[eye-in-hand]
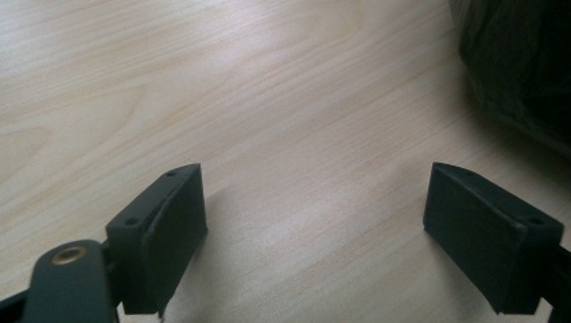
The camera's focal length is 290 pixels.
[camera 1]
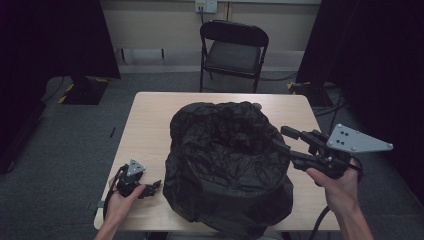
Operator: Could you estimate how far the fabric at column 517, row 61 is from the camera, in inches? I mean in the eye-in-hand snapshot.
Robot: 4.4 inches.
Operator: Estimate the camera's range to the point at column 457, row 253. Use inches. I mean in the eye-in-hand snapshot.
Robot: 3.4 inches.
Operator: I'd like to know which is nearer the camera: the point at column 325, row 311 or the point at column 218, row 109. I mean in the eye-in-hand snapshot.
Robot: The point at column 325, row 311.
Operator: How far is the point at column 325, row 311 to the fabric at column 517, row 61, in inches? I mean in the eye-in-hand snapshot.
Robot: 4.8 inches.
